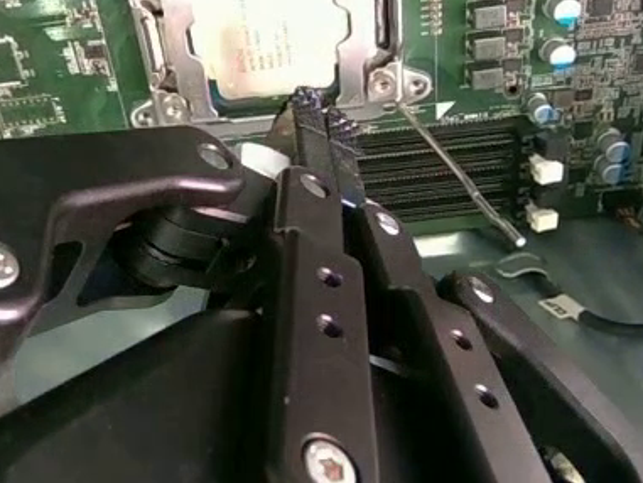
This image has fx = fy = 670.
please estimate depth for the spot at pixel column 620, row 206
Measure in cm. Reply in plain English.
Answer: From the lens, the spot at pixel column 620, row 206 is about 26 centimetres away.
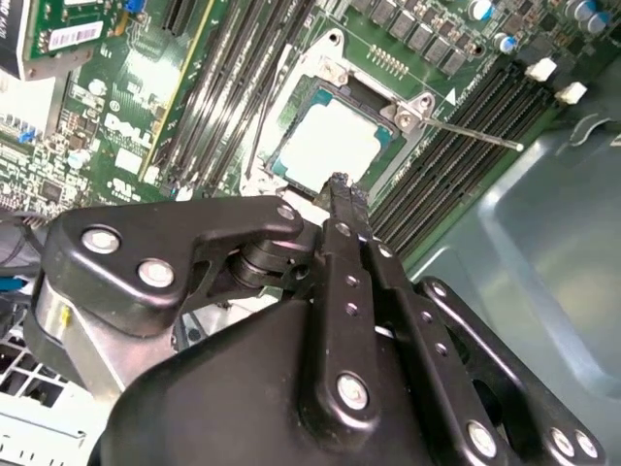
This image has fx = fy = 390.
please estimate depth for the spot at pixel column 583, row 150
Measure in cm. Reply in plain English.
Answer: From the lens, the spot at pixel column 583, row 150 is about 18 centimetres away.
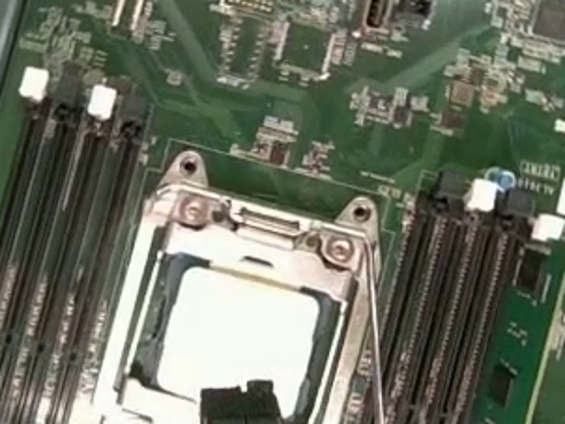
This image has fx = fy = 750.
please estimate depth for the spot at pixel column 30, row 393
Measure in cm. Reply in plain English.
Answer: From the lens, the spot at pixel column 30, row 393 is about 23 centimetres away.
